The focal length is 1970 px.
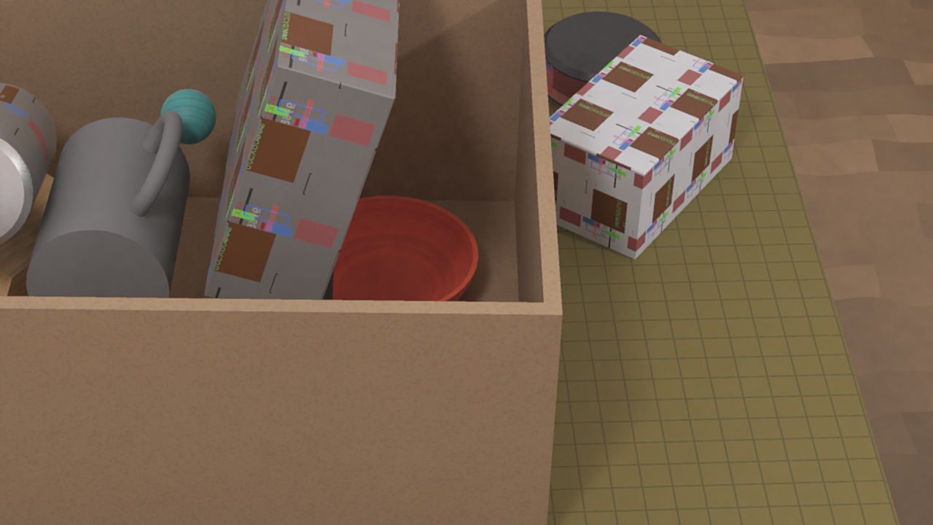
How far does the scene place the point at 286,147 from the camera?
0.980m

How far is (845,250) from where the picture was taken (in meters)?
2.209

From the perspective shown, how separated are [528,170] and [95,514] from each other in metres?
0.307

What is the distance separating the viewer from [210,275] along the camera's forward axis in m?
1.028

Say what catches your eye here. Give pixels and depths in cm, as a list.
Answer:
- mug (114, 212): 104.8 cm

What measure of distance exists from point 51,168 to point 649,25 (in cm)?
45.4

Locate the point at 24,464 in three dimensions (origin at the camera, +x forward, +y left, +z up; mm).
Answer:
(1021, 229, -105)

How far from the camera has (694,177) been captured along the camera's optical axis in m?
1.281

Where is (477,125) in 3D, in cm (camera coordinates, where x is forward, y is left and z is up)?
(124.4, -0.7, 8.7)

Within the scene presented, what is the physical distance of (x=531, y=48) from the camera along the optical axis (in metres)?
1.125

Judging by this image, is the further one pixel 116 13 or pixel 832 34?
pixel 832 34

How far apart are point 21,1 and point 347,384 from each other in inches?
14.07

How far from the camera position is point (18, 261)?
3.650ft

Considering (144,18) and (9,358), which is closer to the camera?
(9,358)

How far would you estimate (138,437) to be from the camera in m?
1.008

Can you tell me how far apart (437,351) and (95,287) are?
205 mm

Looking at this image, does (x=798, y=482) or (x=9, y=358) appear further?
(x=798, y=482)

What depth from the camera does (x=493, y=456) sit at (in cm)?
102.0
